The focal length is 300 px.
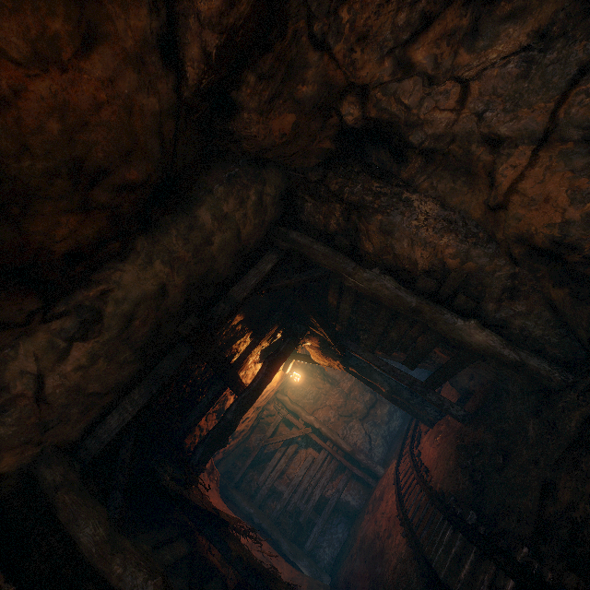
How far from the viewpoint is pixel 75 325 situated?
3291 millimetres

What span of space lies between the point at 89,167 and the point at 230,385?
4240 millimetres

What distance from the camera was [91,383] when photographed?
346cm

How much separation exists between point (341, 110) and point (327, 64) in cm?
57

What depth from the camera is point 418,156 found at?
4109 mm

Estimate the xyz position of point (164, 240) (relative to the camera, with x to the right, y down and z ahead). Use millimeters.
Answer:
(-1658, -697, 3750)

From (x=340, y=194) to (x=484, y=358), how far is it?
3200 millimetres

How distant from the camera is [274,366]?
6488mm

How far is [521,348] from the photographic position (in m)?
3.61

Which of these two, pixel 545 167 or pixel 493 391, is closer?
pixel 545 167

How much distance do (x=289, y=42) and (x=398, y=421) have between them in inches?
485

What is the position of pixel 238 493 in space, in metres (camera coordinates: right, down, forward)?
(-1.91, 6.69, 9.93)

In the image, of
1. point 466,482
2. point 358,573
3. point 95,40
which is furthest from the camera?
point 358,573

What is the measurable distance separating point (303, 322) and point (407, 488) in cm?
435

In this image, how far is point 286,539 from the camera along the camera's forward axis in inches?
364

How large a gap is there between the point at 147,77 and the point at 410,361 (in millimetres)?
5626

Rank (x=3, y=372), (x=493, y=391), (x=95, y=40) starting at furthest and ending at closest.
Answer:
(x=493, y=391)
(x=3, y=372)
(x=95, y=40)

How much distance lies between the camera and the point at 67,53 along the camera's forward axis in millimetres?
2186

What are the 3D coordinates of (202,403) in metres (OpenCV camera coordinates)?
(-1.75, 2.05, 5.58)

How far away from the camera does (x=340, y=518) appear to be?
1010 cm

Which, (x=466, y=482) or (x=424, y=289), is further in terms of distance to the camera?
(x=466, y=482)

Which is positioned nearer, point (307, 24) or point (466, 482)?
point (307, 24)

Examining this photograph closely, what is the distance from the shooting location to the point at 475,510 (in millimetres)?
3941
